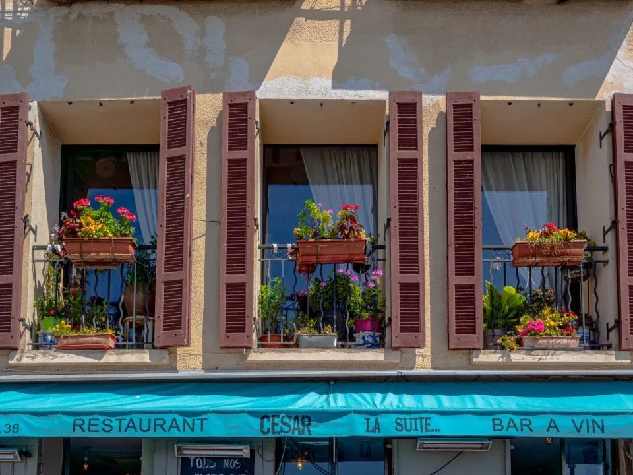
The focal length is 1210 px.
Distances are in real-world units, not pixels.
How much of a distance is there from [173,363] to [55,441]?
1.52 metres

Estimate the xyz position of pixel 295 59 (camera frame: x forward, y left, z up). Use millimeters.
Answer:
(12711, 218, 1870)

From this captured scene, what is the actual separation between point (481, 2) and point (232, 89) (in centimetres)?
279

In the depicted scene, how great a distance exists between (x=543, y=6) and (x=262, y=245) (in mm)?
3904

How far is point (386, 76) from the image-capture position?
1266 centimetres

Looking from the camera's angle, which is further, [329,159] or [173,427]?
[329,159]

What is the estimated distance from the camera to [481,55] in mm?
12701

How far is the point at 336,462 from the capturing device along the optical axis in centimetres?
1198

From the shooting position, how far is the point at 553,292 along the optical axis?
12732mm

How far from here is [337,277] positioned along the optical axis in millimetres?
12359

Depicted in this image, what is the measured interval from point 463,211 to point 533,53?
1.99 meters

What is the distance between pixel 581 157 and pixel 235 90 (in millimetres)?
3843

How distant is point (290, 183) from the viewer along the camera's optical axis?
13.6 meters

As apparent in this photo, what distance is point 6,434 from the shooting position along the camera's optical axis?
1105 centimetres

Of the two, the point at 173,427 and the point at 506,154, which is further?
the point at 506,154

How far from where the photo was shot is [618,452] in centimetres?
1203

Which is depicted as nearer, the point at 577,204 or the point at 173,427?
the point at 173,427

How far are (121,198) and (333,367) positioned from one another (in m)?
3.43

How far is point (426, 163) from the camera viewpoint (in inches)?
488

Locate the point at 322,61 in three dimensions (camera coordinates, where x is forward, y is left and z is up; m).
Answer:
(12.71, -0.06, 1.85)

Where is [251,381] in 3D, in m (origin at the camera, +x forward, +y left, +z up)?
(11.76, 0.63, -1.40)
